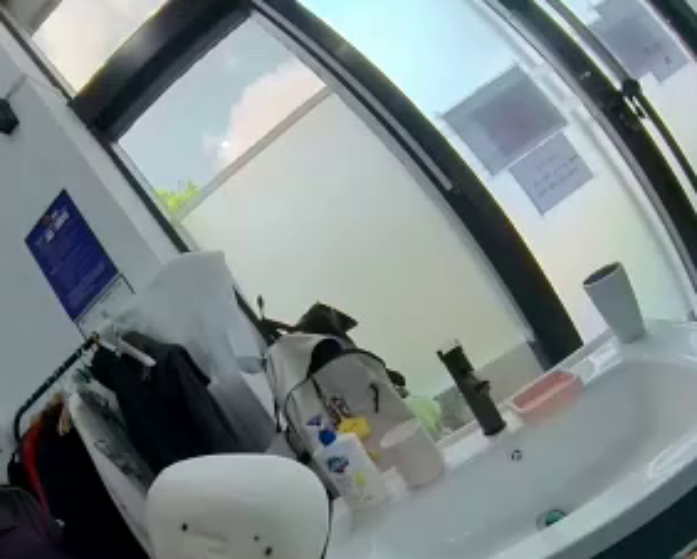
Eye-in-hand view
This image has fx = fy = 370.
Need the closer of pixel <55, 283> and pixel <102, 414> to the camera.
pixel <102, 414>

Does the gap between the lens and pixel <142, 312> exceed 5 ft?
no

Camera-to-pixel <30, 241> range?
4.0 ft

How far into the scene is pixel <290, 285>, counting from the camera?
4.9 ft

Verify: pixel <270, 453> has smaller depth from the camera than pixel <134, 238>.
yes

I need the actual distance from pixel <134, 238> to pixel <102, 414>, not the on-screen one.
2.1 ft

